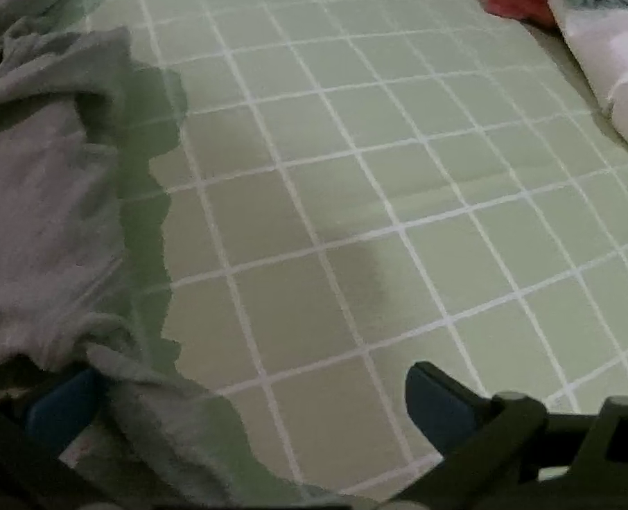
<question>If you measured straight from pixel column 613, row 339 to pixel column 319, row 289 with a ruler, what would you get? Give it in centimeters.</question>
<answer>13.7 cm.</answer>
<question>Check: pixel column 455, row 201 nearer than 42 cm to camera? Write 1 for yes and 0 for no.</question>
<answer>1</answer>
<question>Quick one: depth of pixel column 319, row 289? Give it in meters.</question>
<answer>0.197 m.</answer>
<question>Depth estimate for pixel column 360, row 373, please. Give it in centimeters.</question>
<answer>18.1 cm.</answer>
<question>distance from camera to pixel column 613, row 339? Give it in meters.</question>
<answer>0.202 m.</answer>
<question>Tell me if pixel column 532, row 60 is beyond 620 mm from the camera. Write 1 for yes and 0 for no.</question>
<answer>0</answer>
